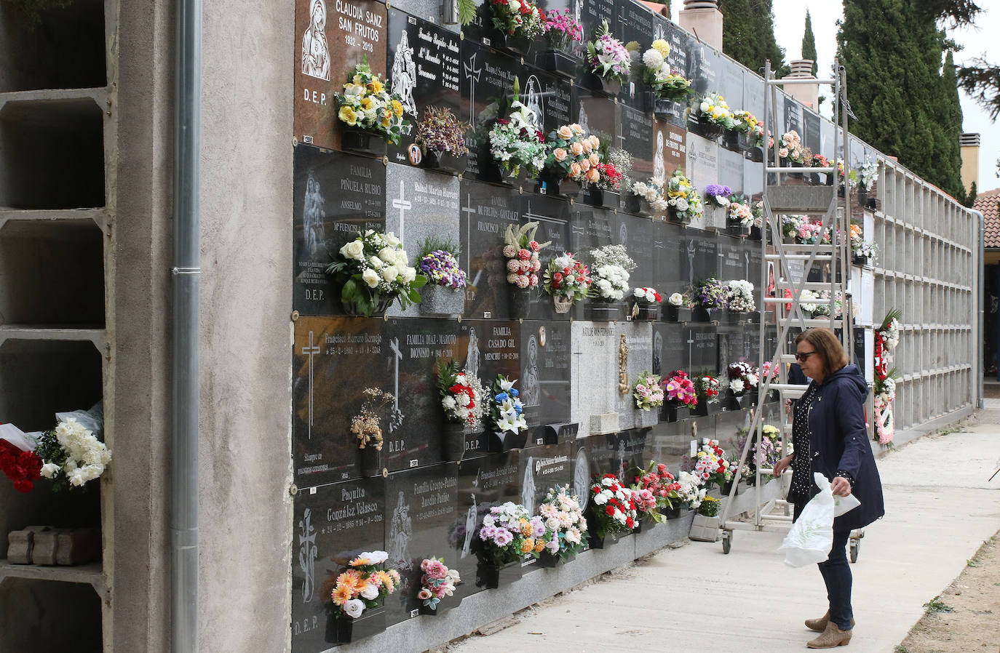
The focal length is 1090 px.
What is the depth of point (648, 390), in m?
7.324
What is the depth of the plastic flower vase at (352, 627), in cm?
443.8
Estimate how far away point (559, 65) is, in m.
6.172
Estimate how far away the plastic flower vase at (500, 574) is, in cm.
554.3
